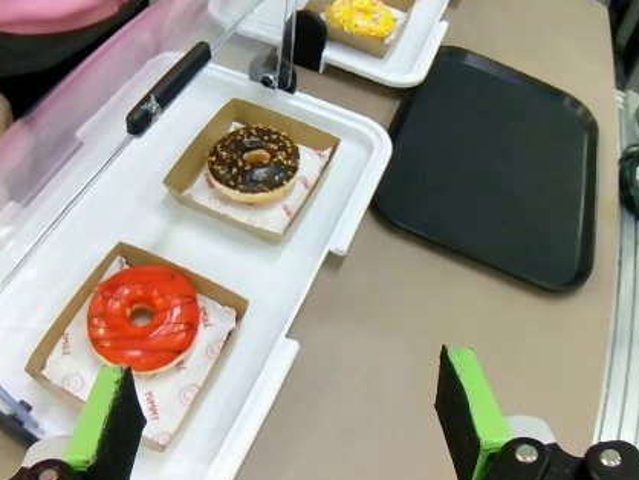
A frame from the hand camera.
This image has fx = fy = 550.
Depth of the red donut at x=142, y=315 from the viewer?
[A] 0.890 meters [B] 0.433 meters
B
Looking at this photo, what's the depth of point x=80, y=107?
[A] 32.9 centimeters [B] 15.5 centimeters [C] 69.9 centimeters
A
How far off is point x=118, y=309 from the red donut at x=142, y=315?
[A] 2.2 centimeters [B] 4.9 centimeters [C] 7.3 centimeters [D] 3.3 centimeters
A
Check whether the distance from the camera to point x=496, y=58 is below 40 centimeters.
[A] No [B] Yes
A
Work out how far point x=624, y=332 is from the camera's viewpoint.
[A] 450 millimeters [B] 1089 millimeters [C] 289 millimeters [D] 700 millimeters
D
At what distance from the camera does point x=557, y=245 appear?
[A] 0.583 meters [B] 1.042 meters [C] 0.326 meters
A
